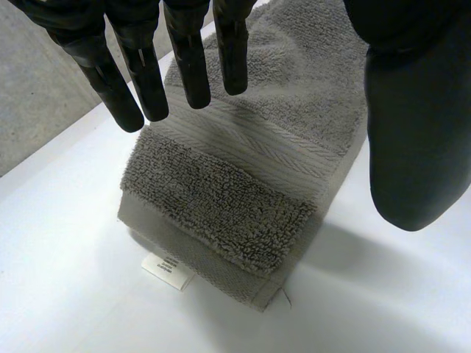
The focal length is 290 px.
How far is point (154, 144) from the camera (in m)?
0.21
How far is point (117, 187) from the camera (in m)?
0.29
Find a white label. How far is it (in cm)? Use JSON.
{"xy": [168, 270], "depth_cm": 18.3}
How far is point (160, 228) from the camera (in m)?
0.19
